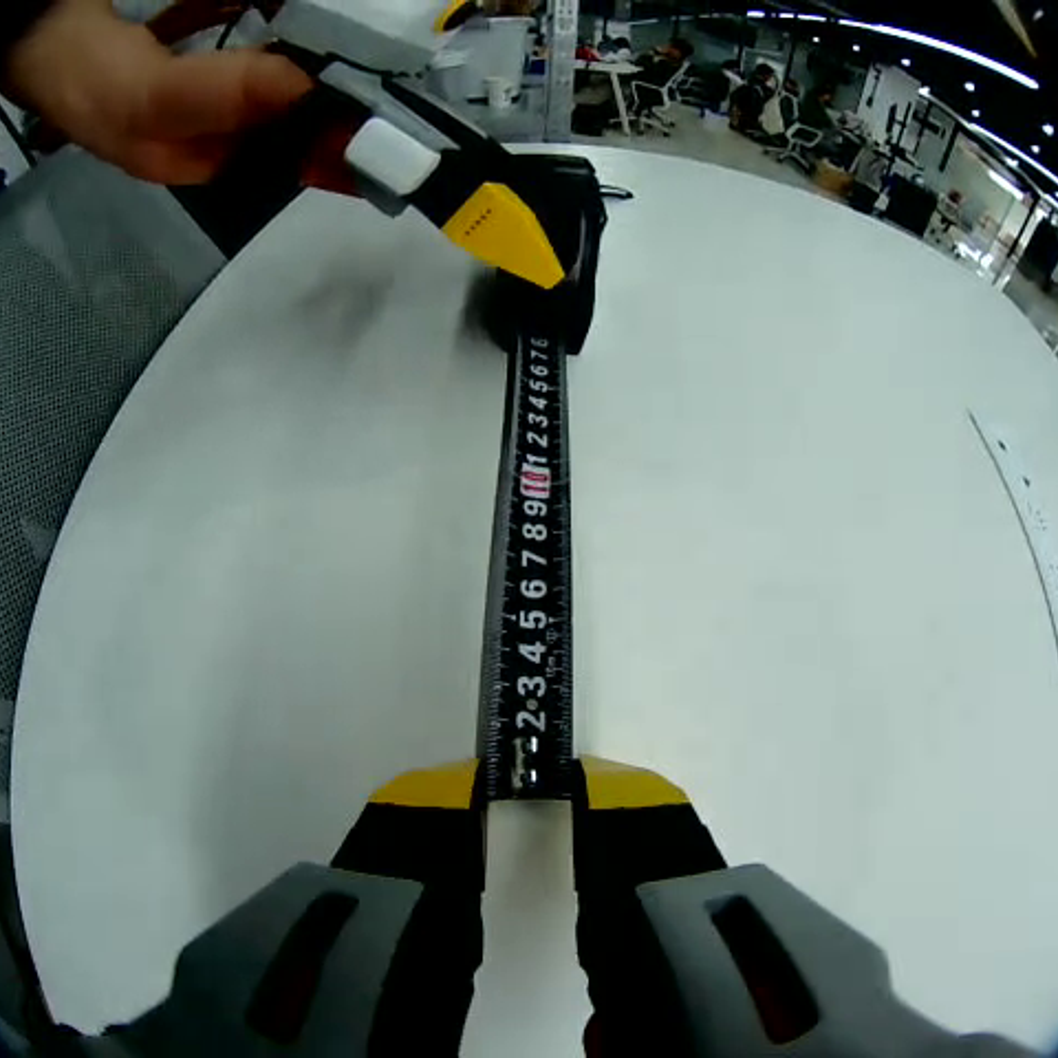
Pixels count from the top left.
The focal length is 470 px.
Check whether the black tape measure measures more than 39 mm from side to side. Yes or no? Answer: no
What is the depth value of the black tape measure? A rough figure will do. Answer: 120 mm
